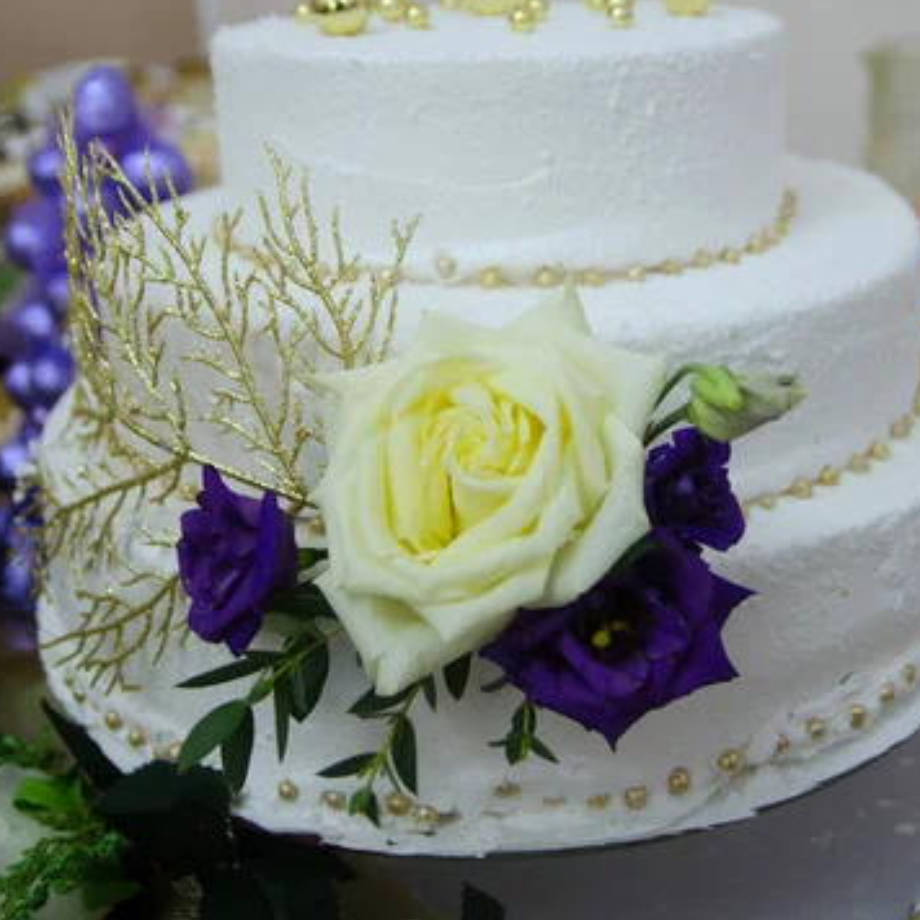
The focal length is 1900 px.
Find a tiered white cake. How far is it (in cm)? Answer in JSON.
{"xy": [662, 282], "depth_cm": 60.9}
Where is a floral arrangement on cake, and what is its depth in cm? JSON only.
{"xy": [388, 489], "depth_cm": 47.8}
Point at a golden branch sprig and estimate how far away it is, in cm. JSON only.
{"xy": [215, 350], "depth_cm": 59.9}
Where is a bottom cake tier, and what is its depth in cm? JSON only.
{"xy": [686, 766], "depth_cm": 58.3}
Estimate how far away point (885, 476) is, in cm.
62.3
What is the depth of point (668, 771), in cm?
58.1
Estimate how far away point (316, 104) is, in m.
0.620
